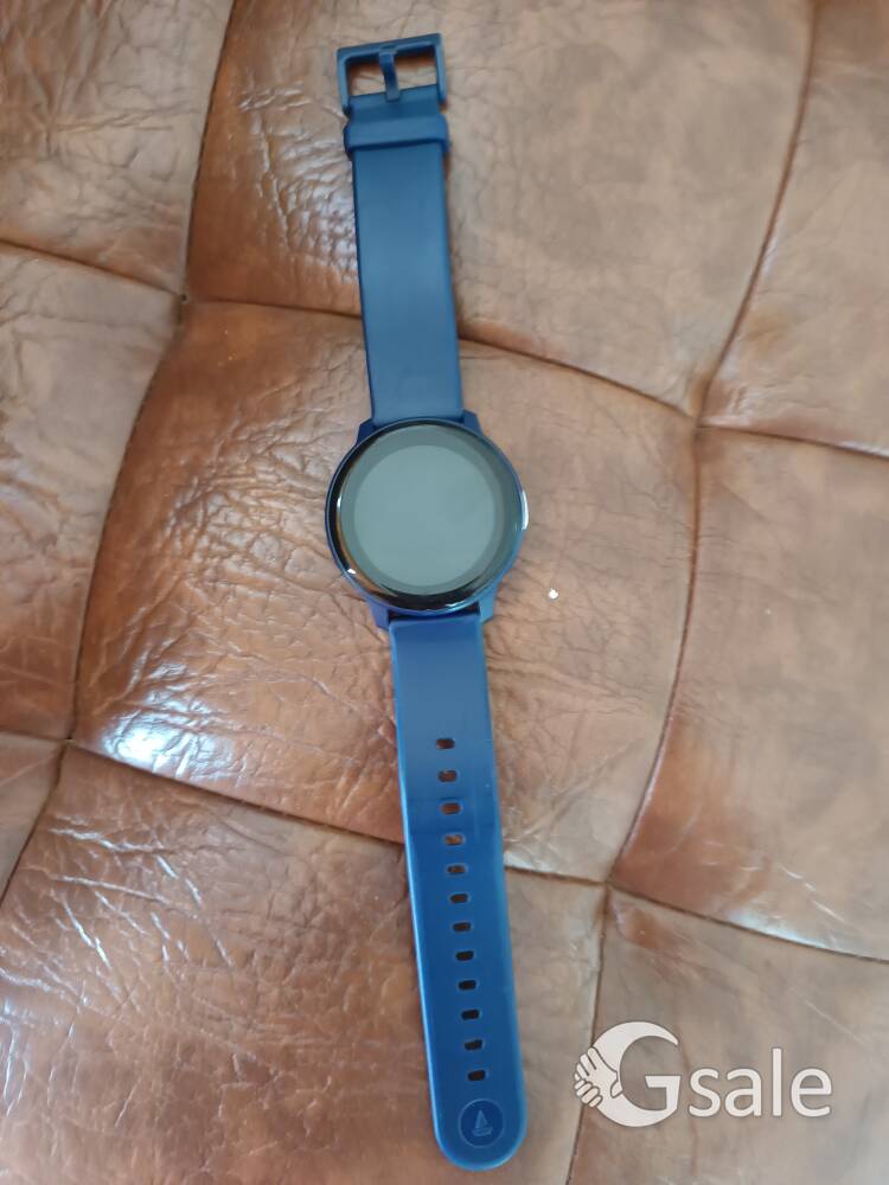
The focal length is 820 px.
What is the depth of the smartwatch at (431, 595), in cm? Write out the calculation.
Opposite edges: (431, 36), (431, 1110)
Actual size ≈ 25.5 cm
Size in the image = 1110 − 36 = 1074 px
Distance = focal length × actual size / size in the image = 820 × 25.5 / 1074 = 19.5 cm
